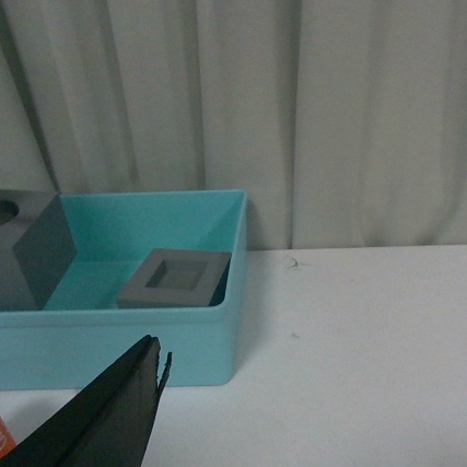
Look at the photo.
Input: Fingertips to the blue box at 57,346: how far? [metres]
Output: about 0.354 m
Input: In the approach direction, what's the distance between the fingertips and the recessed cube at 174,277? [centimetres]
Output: about 29.7 cm
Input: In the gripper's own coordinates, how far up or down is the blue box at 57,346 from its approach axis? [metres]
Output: 0.200 m down
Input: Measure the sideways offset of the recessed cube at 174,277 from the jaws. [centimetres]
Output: 12.2 cm left
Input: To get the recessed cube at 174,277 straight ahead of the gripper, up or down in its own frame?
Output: down
